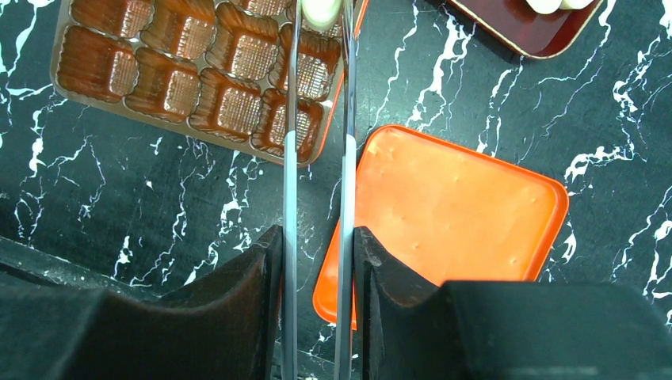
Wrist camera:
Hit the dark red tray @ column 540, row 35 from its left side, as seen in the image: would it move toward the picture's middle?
no
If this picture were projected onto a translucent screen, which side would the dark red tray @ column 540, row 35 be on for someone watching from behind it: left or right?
left
